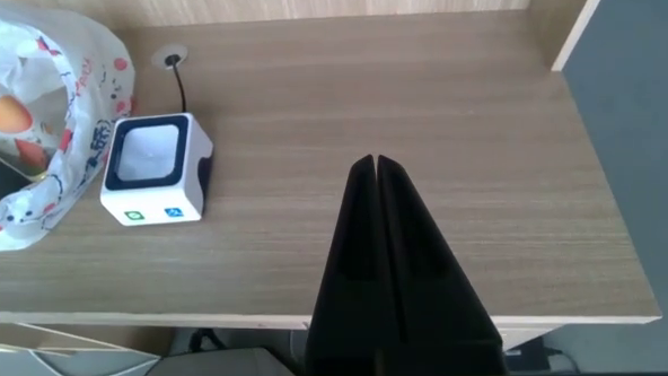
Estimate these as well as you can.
Estimate the real-world distance between the spot at pixel 318,76 and the spot at pixel 245,299. Answer: 33 centimetres
Report the depth value at the spot at pixel 50,16. Answer: 47 centimetres
Which is closest to the camera between the spot at pixel 318,76 and the spot at pixel 140,232? Answer: The spot at pixel 140,232
How big is the depth gap between the spot at pixel 28,12 and the spot at pixel 245,299? Answer: 8 centimetres
Depth estimate for the spot at pixel 43,353, please. Answer: 106 centimetres
